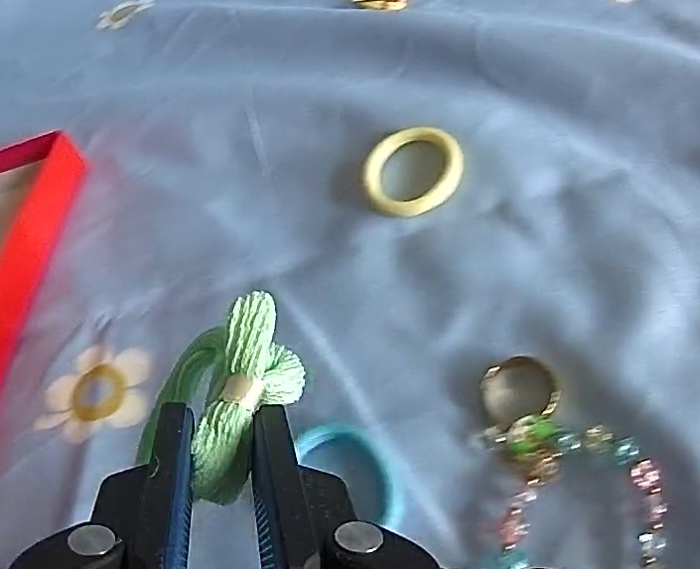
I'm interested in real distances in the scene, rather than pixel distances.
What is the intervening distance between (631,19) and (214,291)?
9.34 inches

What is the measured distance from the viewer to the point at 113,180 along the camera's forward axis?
291mm

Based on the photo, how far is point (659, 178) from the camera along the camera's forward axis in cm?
20.5

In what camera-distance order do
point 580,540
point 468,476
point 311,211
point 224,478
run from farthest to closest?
point 311,211, point 468,476, point 580,540, point 224,478

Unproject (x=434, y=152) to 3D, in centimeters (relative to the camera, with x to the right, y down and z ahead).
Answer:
(3.4, -5.1, 23.3)

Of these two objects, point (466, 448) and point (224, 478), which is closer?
point (224, 478)

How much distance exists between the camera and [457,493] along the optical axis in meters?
0.16

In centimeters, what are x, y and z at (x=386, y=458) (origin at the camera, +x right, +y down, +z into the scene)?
(1.1, 4.8, 16.6)

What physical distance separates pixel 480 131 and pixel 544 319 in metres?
0.09

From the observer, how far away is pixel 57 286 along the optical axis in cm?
25.9

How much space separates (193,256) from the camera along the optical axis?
0.25 meters

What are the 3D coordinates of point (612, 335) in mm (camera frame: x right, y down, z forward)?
(81, 16, 176)

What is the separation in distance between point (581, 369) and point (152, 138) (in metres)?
0.23

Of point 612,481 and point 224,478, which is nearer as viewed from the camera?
point 224,478

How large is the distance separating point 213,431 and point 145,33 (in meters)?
0.33

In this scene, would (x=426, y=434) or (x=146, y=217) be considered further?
(x=146, y=217)

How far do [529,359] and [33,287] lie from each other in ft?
0.71

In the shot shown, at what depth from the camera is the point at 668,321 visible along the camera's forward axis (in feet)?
0.56

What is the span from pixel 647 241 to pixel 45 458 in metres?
0.23

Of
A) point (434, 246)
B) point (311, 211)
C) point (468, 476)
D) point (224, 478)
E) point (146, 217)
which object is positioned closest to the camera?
point (224, 478)

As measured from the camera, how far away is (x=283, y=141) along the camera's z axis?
0.27 m

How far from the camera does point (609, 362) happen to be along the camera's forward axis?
0.559ft

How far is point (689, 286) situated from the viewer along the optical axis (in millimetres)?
176
